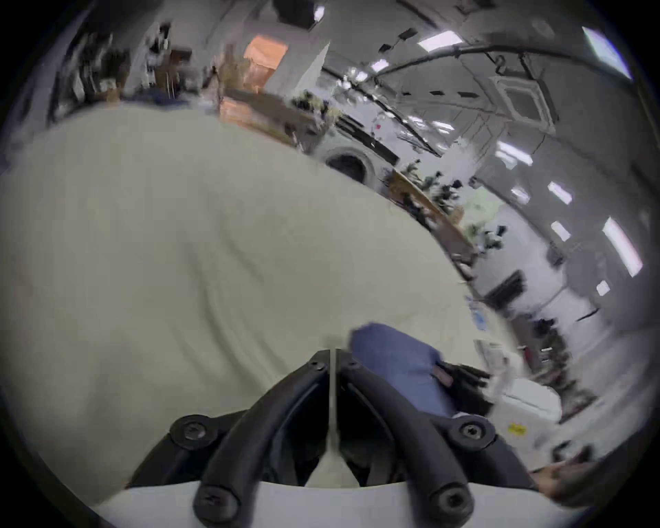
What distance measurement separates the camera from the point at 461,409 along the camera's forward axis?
0.577 feet

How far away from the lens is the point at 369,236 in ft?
1.631

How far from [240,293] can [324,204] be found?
0.353 meters

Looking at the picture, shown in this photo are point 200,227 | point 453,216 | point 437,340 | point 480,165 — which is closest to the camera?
point 200,227

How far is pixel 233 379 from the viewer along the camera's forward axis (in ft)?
0.424

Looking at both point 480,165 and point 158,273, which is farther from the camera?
point 480,165

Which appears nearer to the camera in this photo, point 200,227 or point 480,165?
point 200,227

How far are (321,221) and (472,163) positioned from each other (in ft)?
24.452

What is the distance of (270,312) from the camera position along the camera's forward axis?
0.193 metres

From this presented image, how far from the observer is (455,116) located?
4.979m

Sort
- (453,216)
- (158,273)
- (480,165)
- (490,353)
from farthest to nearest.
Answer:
(480,165) → (453,216) → (490,353) → (158,273)

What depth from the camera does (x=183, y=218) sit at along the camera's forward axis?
195mm

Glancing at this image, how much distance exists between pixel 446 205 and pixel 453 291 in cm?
201.9

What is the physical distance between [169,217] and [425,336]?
45.9 cm

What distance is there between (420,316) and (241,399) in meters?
0.372

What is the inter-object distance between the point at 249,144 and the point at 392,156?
44.72 inches

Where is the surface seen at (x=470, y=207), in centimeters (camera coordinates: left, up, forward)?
(-380.2, 155.8, 428.0)

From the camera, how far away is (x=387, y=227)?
659mm

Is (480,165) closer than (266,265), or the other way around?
(266,265)

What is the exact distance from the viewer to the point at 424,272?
586mm

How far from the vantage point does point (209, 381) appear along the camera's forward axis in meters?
0.115

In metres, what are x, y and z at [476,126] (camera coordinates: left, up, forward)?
(-4.923, 4.657, 4.272)

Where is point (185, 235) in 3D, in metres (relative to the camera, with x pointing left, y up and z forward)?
(0.166, 0.034, 0.184)
